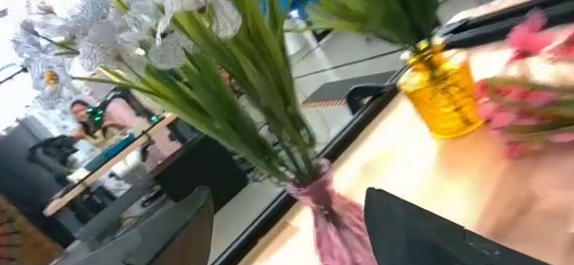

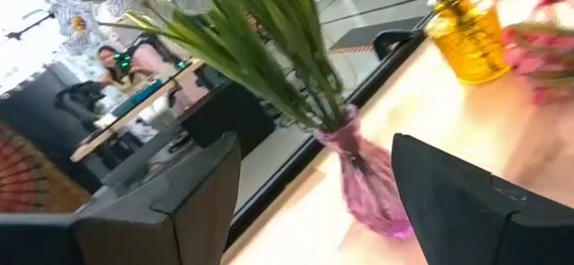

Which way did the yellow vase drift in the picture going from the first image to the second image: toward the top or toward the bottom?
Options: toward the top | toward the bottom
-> toward the top
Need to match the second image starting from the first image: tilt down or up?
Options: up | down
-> down
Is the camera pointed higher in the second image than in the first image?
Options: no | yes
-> no
